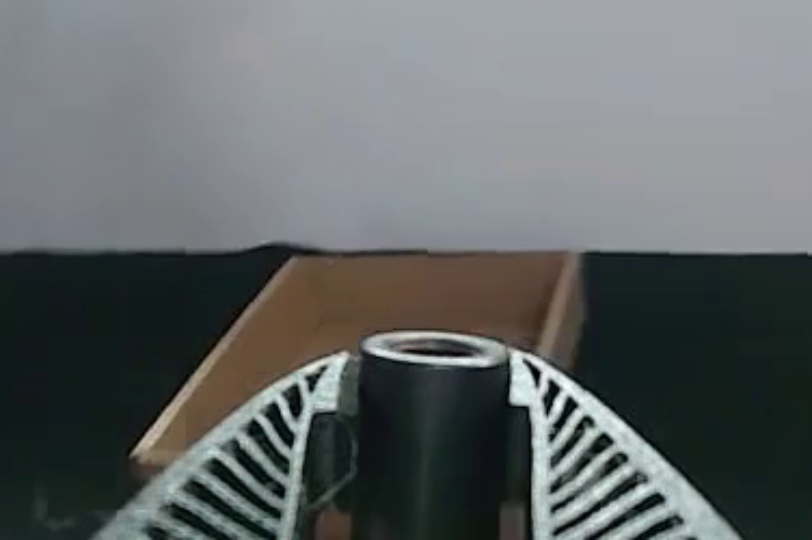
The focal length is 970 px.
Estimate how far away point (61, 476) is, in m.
0.422
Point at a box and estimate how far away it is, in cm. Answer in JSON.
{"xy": [400, 305], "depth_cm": 49.3}
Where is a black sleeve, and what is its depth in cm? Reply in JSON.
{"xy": [424, 471], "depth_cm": 11.9}
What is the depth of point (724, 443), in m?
0.384
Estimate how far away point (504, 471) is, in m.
0.124
